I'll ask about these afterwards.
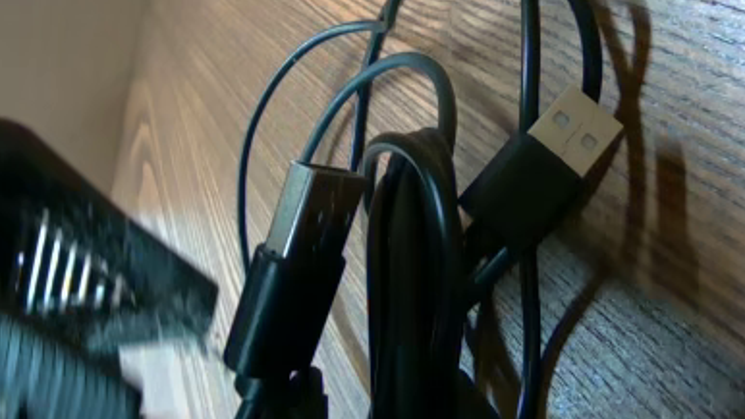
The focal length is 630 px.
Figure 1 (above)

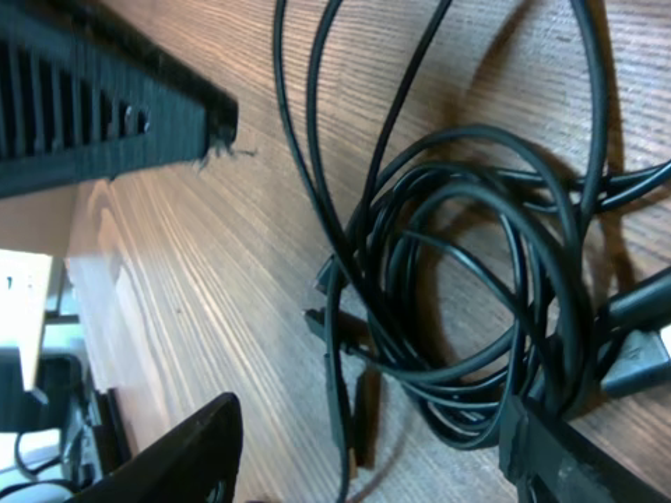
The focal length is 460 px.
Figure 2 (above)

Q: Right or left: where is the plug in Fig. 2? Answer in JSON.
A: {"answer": "right"}
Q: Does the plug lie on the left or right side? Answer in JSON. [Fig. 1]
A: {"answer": "right"}
